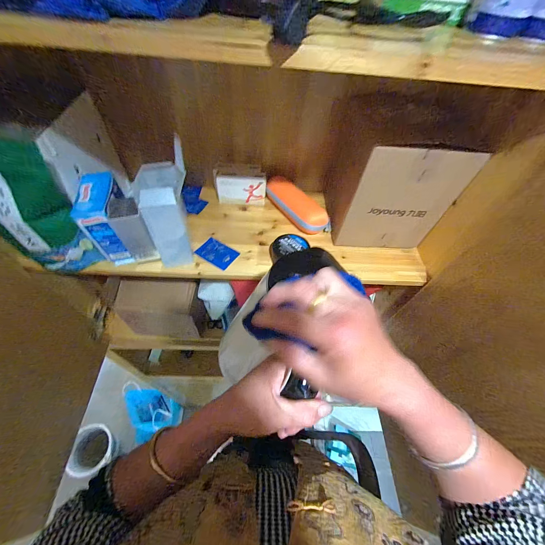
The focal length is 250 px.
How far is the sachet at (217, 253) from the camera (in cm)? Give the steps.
Opposite edges: (201, 245), (232, 263)
Physical span ≈ 8.1 cm
Span in the image = √((232 − 201)² + (263 − 245)²) = 36 px
Depth = focal length × physical span / span in the image = 250 × 8.1 / 36 = 56.2 cm
